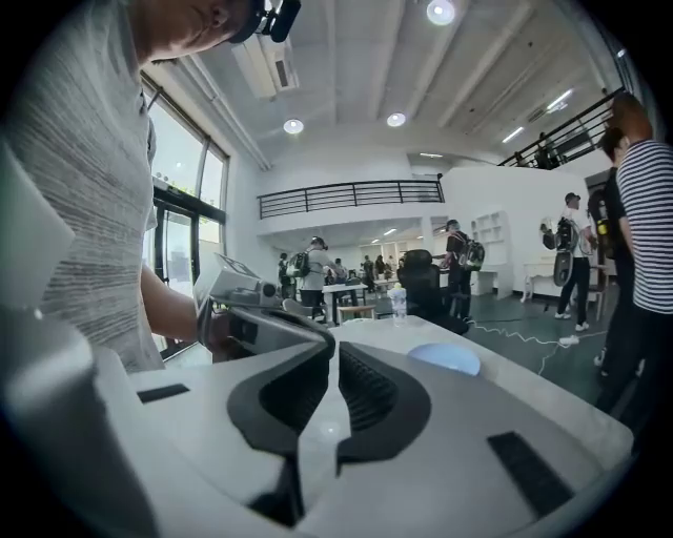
<question>Depth comparison between the spot at (197,194) and the spot at (322,159): which is farther?</question>
<answer>The spot at (322,159)</answer>
<question>How much distance lies between the spot at (380,274) and the plate near (445,359), point to point?</question>
<answer>4.81 m</answer>
<question>How far does the spot at (191,267) sit from the spot at (322,159)?</question>
<answer>4.47 m</answer>
<question>How far away does the plate near (445,359) sit from the point where this was shot?</question>
<answer>0.44 m</answer>
<question>how far past the spot at (191,267) is the spot at (380,274), depth-wise</question>
<answer>2.76 m</answer>
